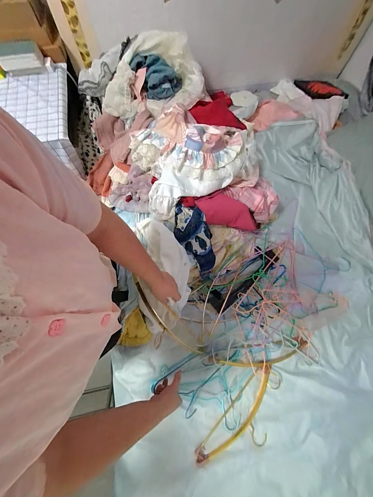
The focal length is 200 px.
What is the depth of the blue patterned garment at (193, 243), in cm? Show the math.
Edges: (179, 200), (209, 274)
Real size ≈ 29.6 cm
Size in the image = √((209 − 179)² + (274 − 200)²) = 80 px
Depth = focal length × real size / size in the image = 200 × 29.6 / 80 = 74.0 cm
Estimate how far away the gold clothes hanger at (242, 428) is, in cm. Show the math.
Edges: (270, 367), (195, 462)
Real size ≈ 39.6 cm
Size in the image = √((270 − 195)² + (462 − 367)²) = 121 px
Depth = focal length × real size / size in the image = 200 × 39.6 / 121 = 65.5 cm
